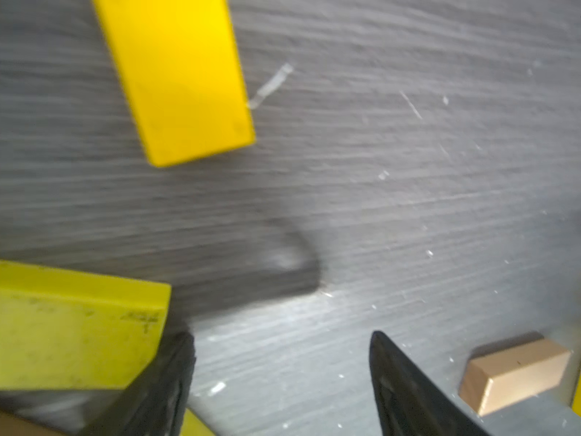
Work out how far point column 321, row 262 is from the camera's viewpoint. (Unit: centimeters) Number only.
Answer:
10.8
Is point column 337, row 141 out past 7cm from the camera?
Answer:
Yes.
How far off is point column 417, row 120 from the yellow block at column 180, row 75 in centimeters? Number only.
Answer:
9.5
